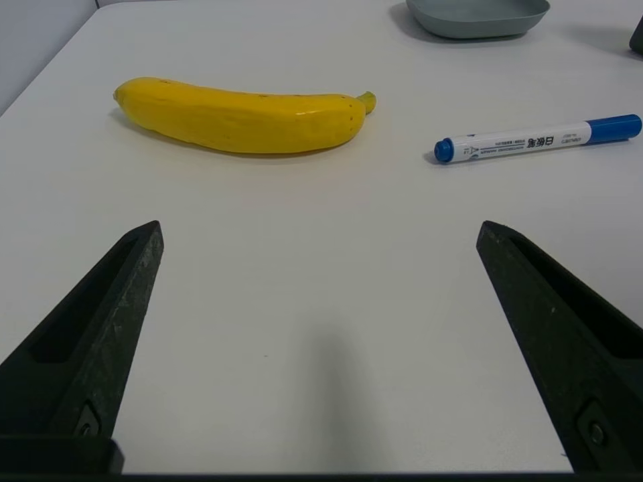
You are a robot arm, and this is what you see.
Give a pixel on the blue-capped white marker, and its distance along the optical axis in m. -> (536, 138), 0.297 m
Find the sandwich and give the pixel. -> I can't tell, because I don't see any sandwich.
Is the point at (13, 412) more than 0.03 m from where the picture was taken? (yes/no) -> yes
